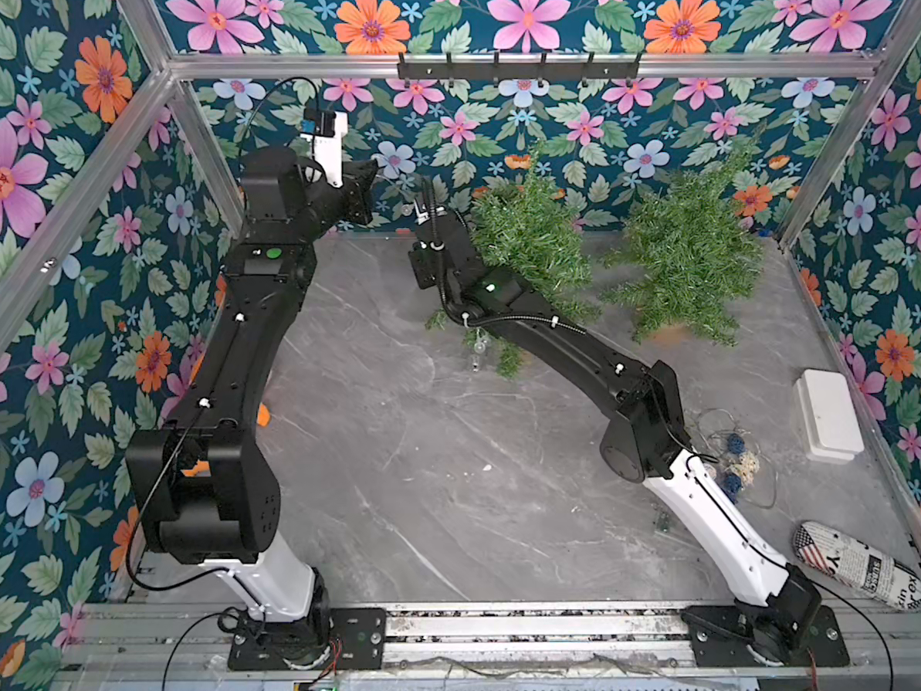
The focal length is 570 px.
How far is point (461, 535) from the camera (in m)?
0.85
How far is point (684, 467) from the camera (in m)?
0.66
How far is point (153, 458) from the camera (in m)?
0.44
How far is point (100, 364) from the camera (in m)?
0.83
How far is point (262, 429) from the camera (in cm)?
94.1
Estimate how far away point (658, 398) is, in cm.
63.6
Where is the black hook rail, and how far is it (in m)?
(408, 71), 0.933 m
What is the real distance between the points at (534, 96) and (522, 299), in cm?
47.1
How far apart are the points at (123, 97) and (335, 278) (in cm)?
47.1
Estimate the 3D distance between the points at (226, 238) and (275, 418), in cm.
45.7
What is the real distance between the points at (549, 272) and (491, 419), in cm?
28.0
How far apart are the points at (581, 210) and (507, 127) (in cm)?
26.0
